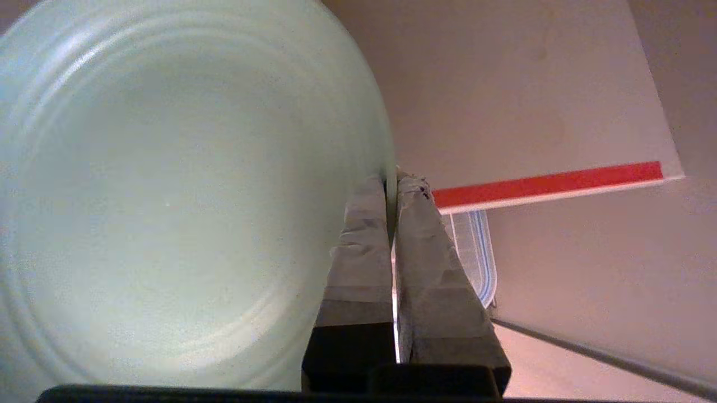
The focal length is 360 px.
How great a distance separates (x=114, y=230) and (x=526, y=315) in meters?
0.332

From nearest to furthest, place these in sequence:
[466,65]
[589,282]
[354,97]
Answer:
[354,97], [466,65], [589,282]

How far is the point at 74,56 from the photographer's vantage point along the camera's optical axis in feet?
0.493

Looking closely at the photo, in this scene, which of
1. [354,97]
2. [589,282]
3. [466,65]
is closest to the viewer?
[354,97]

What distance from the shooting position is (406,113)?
17.6 centimetres

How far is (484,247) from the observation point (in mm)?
360

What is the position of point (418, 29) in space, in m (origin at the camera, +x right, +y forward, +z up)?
(0.029, 0.183, 0.090)

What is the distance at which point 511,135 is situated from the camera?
0.173 meters

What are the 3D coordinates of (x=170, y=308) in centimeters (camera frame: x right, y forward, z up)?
(-8.3, 15.7, -4.6)

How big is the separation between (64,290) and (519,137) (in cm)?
21.8

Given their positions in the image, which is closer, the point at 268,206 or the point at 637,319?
the point at 268,206

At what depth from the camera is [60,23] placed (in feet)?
0.475

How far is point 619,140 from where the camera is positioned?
0.171m

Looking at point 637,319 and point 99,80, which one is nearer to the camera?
point 99,80

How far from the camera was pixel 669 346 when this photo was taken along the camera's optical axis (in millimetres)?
182

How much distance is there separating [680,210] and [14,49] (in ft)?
0.969

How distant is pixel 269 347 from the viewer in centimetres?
15.2

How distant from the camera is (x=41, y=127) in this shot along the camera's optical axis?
0.502 ft

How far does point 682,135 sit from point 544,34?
0.079 meters

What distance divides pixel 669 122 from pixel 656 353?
0.121 m

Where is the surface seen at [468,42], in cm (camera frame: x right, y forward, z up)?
(5.5, 18.2, 8.2)

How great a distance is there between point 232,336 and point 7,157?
0.122 meters

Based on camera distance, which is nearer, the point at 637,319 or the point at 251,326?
the point at 251,326
